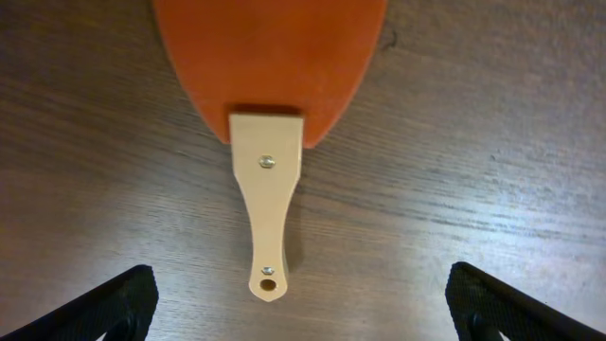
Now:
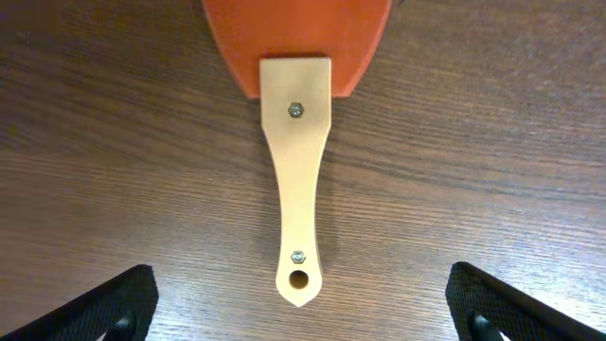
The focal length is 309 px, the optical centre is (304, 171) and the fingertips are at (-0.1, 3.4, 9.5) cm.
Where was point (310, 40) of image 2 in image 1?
[283, 94]
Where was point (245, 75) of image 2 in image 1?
[216, 122]
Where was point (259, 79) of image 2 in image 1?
[230, 130]
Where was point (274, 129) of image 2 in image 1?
[245, 176]
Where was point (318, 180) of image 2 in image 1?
[286, 215]
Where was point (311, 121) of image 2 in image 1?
[281, 172]
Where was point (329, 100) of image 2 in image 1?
[299, 154]
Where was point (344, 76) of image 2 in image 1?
[316, 129]
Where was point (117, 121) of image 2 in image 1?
[89, 145]
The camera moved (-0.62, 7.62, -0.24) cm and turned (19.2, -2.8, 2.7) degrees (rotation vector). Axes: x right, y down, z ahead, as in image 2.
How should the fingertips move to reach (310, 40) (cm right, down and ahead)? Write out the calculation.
Same point in image 1: (283, 94)
Lens distortion: small
Corrected for the turn = (283, 94) rotated by (-19.2, 2.8, -2.7) degrees = (298, 200)
Shift in y = 200 - 40 = 160 px
Pixels from centre = 200 - 171 = 29 px
Depth = (focal length * move down - pixels from centre * move ahead) / shift = (309 * 7.62 - 29 * (-0.24)) / 160 = (2354.58 - (-6.96)) / 160 = 2361.54 / 160 = 14.8 cm
Right of the camera = (x - centre x) * depth / focal length = (310 - 304) * 14.8 / 309 = 0.3 cm
Down from the camera = (y - centre y) * depth / focal length = (40 - 171) * 14.8 / 309 = -6.3 cm
From the fingertips = (right, down, depth) - fingertips = (0.3, -6.3, 14.8) - (-0.1, 3.4, 9.5) = (0.4, -9.7, 5.3) cm
Between the fingers? no
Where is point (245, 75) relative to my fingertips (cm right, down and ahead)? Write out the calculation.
Same point in image 1: (216, 122)
Lens distortion: small
Corrected for the turn = (216, 122) rotated by (-19.2, 2.8, -2.7) degrees = (232, 230)
Shift in y = 230 - 75 = 155 px
Pixels from centre = 230 - 171 = 59 px
Depth = (focal length * move down - pixels from centre * move ahead) / shift = (309 * 7.62 - 59 * (-0.24)) / 155 = (2354.58 - (-14.16)) / 155 = 2368.74 / 155 = 15.3 cm
Right of the camera = (x - centre x) * depth / focal length = (245 - 304) * 15.3 / 309 = -2.9 cm
Down from the camera = (y - centre y) * depth / focal length = (75 - 171) * 15.3 / 309 = -4.8 cm
From the fingertips = (right, down, depth) - fingertips = (-2.9, -4.8, 15.3) - (-0.1, 3.4, 9.5) = (-2.8, -8.2, 5.8) cm
Between the fingers? no
